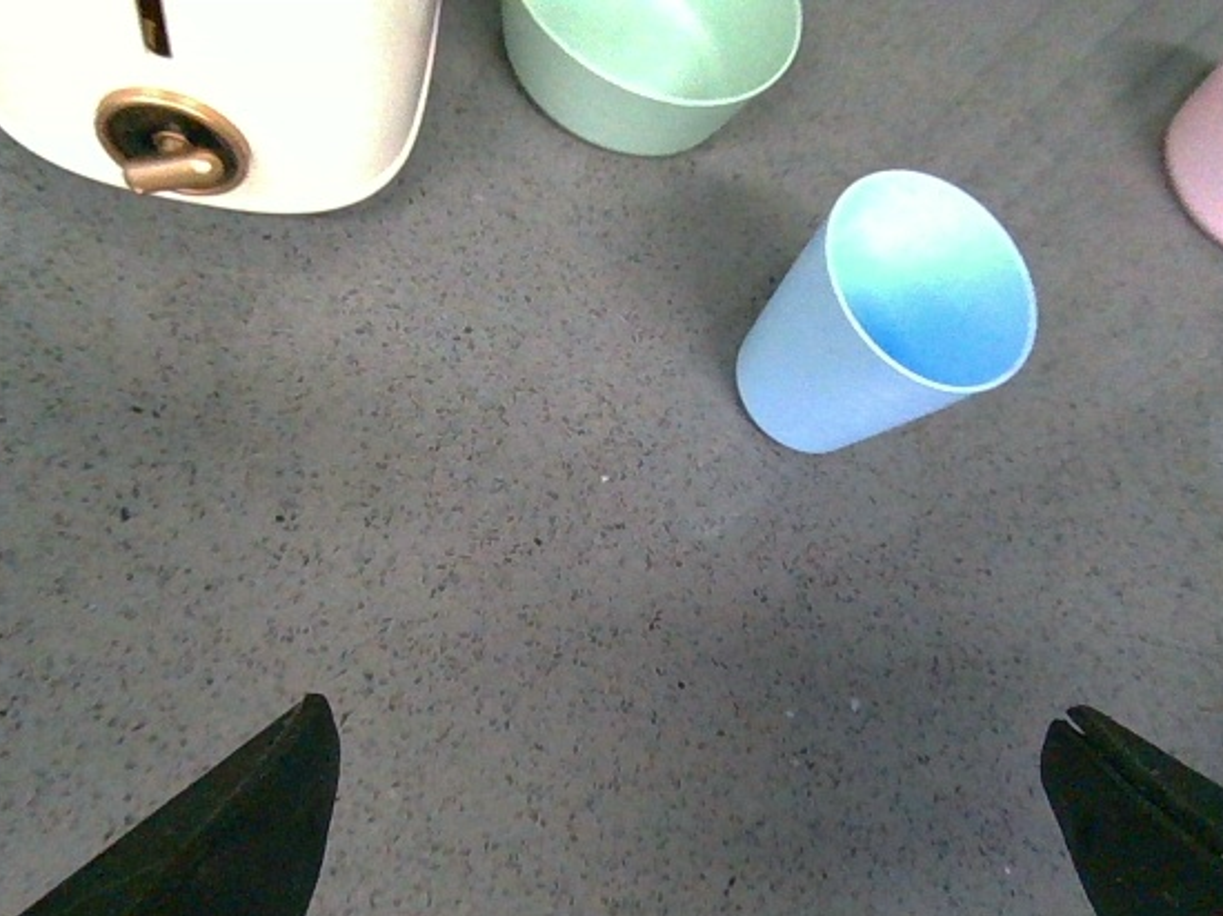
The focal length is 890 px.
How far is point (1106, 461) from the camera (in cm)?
38.9
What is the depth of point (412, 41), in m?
0.24
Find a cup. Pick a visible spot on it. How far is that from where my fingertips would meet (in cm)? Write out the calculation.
Where the fingertips would meet: pixel (681, 733), depth ~ 10.2 cm
Cup: pixel (903, 312), depth ~ 32.1 cm
Forward = object depth - fingertip depth = 32.1 - 10.2 = 21.9 cm
Right of the fingertips ~ 10.0 cm
Down from the fingertips ~ -10.6 cm
Distance = sqrt(forward**2 + right**2 + down**2) = sqrt(21.9**2 + 10.0**2 + (-10.6)**2) = 26.3 cm
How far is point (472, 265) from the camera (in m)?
0.32
